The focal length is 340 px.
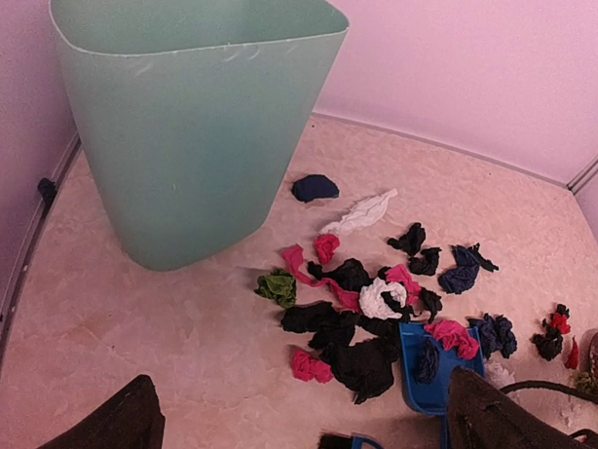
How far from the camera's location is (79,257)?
33.0 centimetres

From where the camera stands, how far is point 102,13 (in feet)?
0.80

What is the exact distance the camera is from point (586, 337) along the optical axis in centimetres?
45.5

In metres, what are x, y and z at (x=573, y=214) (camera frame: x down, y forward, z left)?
(-0.025, 0.678, -0.693)

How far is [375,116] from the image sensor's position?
0.61 m

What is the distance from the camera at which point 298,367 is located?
0.32 meters

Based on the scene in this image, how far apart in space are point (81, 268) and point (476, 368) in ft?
1.57

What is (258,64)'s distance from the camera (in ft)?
0.59

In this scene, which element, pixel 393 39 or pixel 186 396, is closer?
pixel 186 396

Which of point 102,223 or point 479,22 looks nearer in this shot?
point 102,223

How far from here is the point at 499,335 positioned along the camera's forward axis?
401mm

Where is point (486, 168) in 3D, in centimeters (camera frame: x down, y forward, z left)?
(-11.8, 64.9, -39.6)

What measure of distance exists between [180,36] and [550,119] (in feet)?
2.45

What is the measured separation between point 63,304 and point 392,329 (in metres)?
0.36

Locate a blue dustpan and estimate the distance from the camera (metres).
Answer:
(437, 376), 0.354 metres

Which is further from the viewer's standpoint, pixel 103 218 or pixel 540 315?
pixel 540 315

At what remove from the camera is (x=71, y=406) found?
0.797ft

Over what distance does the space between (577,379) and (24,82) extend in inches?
35.51
